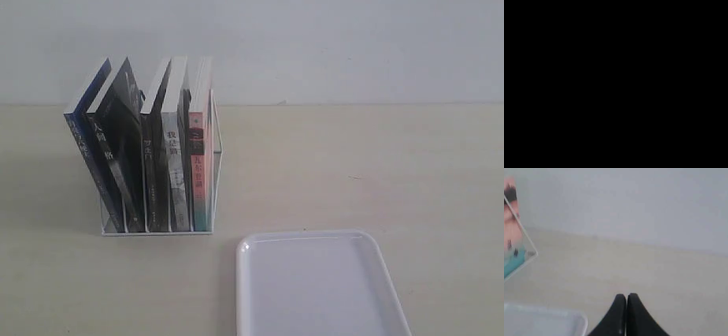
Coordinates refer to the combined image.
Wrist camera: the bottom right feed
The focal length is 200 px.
<question>Alignment to the tray seen at (583, 321), two components please: lateral and vertical. In inches, please.</question>
<answer>Left by 3.2 in, down by 6.8 in</answer>
<question>Along the approach direction, how far must the gripper still advance to reach the pink book seen at (509, 228) in inches?</question>
<answer>Approx. 13.9 in</answer>
<question>Robot, how far forward along the gripper's axis is the tray seen at (583, 321) from your fingertips in inches?</question>
<answer>Approx. 8.0 in</answer>
<question>how much to nudge the hand left or right for the pink book seen at (509, 228)
In inches, please.</question>
<answer>Left by 10.6 in</answer>
